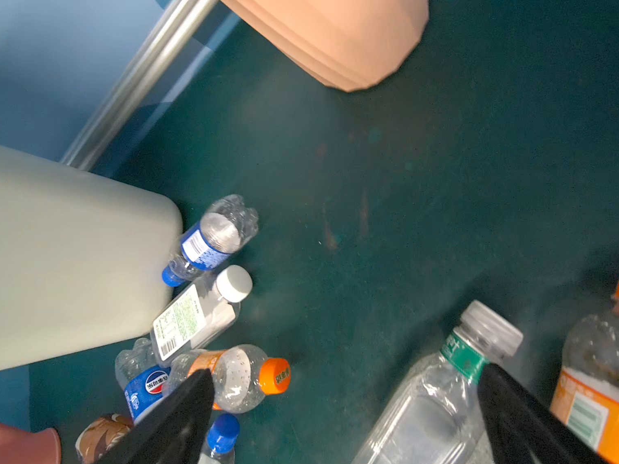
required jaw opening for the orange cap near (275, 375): 3.2 centimeters
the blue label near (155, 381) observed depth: 34.6 centimeters
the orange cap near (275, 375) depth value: 27.1 centimeters
